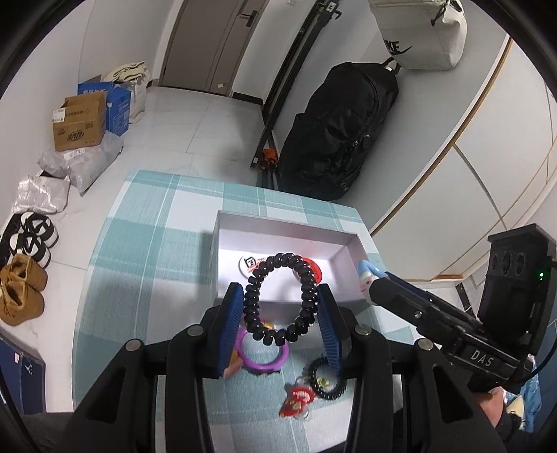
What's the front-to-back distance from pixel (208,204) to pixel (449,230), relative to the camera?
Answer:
290 millimetres
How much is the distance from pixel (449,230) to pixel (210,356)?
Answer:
817 millimetres
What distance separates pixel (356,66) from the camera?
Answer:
377 millimetres
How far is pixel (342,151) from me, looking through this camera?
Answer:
466 millimetres
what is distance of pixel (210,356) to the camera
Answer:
66 millimetres
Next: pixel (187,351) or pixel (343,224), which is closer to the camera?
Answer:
pixel (187,351)
